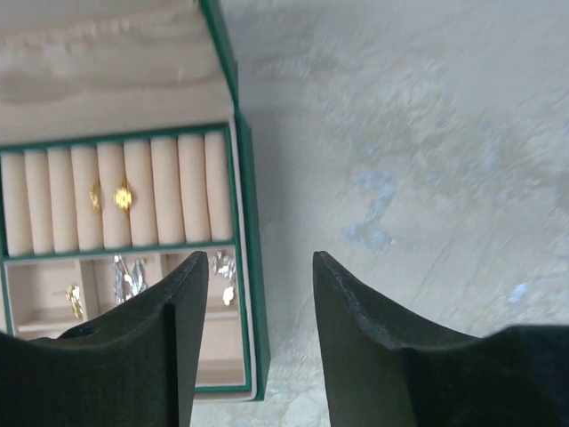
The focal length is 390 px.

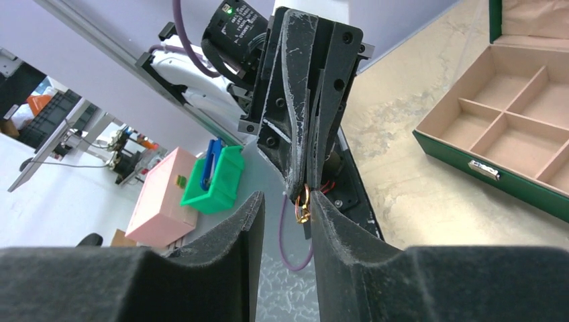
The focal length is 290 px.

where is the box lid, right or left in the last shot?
right
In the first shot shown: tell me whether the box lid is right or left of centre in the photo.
left
